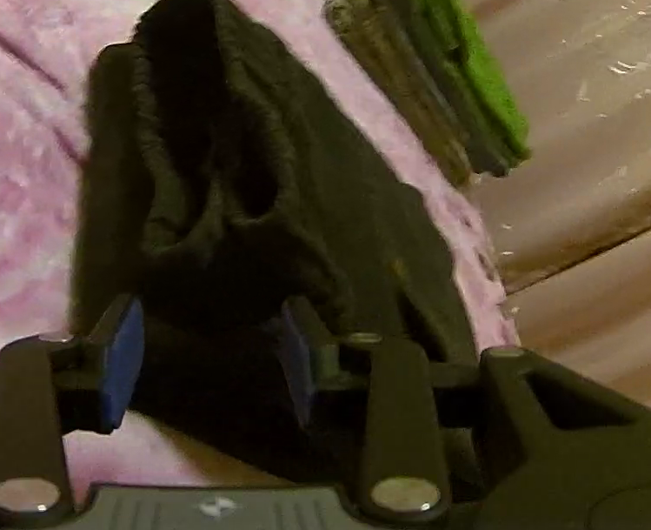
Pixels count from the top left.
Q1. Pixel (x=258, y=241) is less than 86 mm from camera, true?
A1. nope

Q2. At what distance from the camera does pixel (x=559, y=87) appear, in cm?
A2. roughly 162.7 cm

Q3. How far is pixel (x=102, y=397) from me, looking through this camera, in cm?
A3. roughly 9.6 cm

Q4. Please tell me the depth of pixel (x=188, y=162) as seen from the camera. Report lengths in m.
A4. roughly 0.221 m

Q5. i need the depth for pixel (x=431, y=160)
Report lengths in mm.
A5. roughly 841 mm

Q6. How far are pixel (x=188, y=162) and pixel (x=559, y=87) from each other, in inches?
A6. roughly 63.8 in

